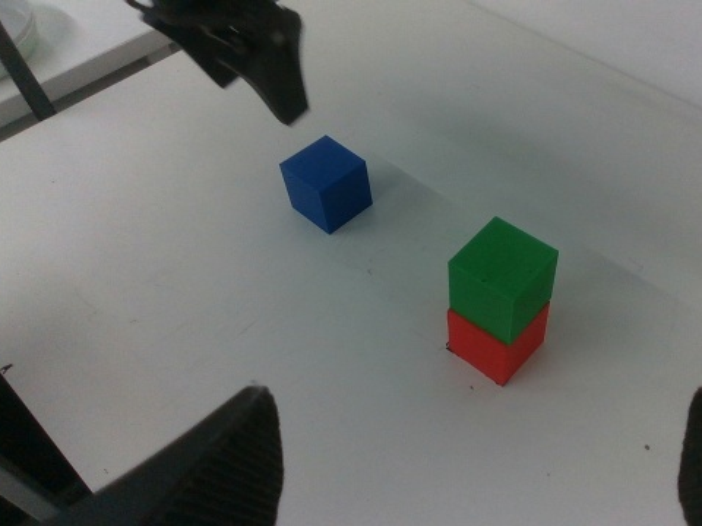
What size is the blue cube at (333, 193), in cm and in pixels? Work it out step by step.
Actual size ≈ 7.0 cm
Endpoints: (305, 147), (350, 219)
Apparent size = √((350 - 305)² + (219 - 147)²) = 85 px
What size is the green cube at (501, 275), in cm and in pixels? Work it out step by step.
Actual size ≈ 6.7 cm
Endpoints: (473, 321), (528, 234)
Apparent size = √((528 - 473)² + (321 - 234)²) = 103 px
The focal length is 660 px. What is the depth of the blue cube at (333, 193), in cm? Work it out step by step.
Distance = focal length × actual size / apparent size = 660 × 7.0 / 85 = 54.4 cm
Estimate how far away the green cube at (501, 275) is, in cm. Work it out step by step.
Distance = focal length × actual size / apparent size = 660 × 6.7 / 103 = 42.9 cm
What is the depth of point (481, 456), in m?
0.435
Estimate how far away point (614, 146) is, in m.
0.618
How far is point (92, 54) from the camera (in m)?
0.740
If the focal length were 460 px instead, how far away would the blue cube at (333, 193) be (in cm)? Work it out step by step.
Distance = focal length × actual size / apparent size = 460 × 7.0 / 85 = 37.9 cm
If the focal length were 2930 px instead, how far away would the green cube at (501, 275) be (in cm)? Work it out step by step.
Distance = focal length × actual size / apparent size = 2930 × 6.7 / 103 = 190.6 cm
